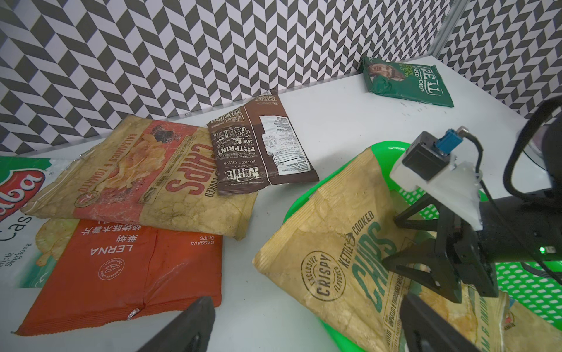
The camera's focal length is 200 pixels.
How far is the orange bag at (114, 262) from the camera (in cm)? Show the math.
Actual span ≈ 12.2 cm
Endpoints: (109, 222), (123, 319)
Span in the image = √((123 - 109)² + (319 - 222)²) = 98 px
Depth = focal length × actual span / span in the image = 200 × 12.2 / 98 = 24.9 cm
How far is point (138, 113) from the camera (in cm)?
39.7
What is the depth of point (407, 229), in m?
0.291
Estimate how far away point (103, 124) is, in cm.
38.2
